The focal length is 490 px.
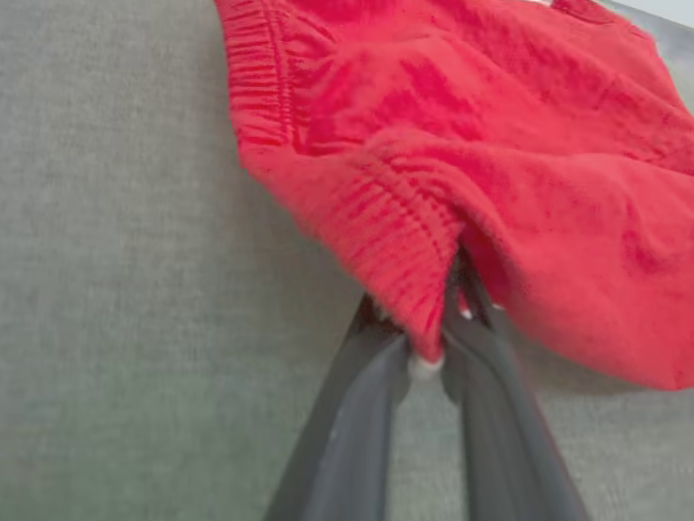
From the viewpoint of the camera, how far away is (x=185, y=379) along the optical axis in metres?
0.14

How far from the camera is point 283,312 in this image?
5.98 inches

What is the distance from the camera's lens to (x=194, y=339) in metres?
0.14

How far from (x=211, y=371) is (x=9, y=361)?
47 millimetres

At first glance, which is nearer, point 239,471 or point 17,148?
point 239,471

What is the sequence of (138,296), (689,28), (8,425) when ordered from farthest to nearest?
1. (689,28)
2. (138,296)
3. (8,425)

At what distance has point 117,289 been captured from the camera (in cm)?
14.2

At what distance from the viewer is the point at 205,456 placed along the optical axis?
130 millimetres

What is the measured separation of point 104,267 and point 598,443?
0.17 metres

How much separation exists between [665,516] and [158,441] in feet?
0.53

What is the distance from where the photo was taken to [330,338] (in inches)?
5.99

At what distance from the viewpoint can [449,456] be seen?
146 mm

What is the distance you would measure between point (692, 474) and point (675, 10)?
125.2cm

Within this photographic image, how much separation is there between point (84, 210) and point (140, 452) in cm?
7.1

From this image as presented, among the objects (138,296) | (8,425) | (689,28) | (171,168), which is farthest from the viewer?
(689,28)

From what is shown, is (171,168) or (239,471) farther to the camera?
(171,168)

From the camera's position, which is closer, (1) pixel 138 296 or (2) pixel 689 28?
(1) pixel 138 296

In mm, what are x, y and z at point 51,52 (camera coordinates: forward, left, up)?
(175, 103, 73)

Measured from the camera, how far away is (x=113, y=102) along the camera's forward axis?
17.1cm

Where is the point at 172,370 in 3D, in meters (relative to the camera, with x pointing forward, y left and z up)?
(0.137, 0.046, -0.029)

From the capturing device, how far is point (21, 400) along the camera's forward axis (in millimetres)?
125

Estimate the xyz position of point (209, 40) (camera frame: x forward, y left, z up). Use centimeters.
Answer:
(20.0, 5.6, 9.1)

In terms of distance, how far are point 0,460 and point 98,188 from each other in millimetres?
76
